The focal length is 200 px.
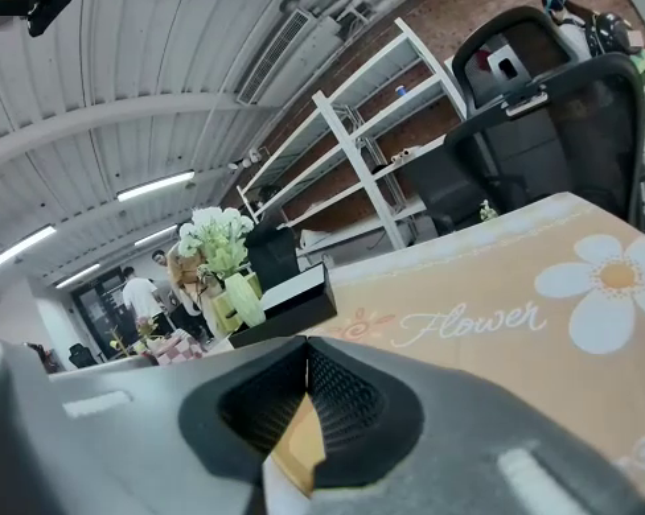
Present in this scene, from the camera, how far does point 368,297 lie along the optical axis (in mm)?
367

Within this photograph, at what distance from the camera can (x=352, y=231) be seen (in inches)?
87.57

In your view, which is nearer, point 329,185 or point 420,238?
point 420,238

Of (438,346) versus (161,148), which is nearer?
(438,346)

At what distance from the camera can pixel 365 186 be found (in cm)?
175.9

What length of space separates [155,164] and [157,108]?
1.362 metres

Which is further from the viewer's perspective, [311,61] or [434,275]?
[311,61]

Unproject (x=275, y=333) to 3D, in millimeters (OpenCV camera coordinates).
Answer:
(-88, 146, 366)

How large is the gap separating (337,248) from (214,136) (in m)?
2.680

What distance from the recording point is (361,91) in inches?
63.14

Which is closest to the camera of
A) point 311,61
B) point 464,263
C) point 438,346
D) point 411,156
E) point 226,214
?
point 438,346

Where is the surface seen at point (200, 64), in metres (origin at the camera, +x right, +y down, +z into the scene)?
(-1.203, -1.917, 1.240)

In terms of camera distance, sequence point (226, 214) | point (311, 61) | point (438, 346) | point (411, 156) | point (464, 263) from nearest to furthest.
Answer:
point (438, 346), point (464, 263), point (226, 214), point (411, 156), point (311, 61)

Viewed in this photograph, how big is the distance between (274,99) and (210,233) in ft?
8.648

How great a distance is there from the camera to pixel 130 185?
2.267 metres

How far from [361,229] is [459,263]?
1.866 m

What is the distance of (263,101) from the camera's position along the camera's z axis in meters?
2.000

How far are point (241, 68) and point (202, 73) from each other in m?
0.455

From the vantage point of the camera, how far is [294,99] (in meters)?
2.199

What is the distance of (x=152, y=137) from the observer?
5.823 feet

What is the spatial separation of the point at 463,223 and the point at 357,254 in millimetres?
1747

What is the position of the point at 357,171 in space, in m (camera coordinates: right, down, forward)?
(0.331, -0.793, 1.728)

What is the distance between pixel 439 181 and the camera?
1163mm
